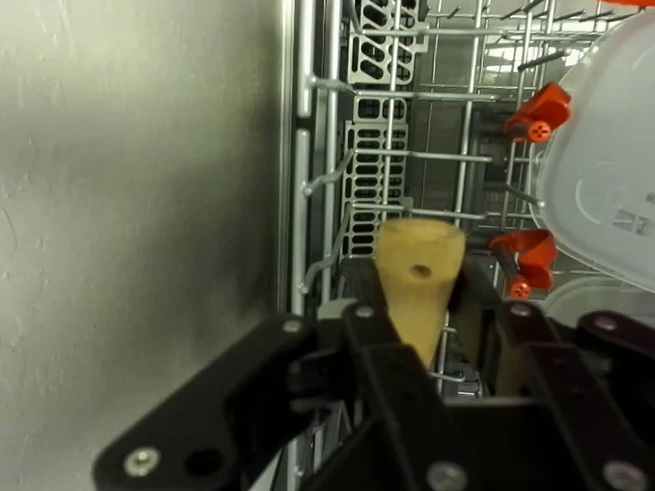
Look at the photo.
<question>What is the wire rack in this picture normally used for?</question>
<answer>It holds dishes in place while they are washed in a dishwasher.</answer>
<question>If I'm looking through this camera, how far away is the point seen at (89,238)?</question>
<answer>That's 10.6 in.</answer>
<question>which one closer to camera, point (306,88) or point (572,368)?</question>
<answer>Should be point (572,368).</answer>
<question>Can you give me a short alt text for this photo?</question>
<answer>Robot gripper holding a wooden piece over a dishwasher rack</answer>
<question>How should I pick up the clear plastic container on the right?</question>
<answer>Gently, by its edge, without squeezing hard.</answer>
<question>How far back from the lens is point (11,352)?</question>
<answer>About 8.6 in from the camera.</answer>
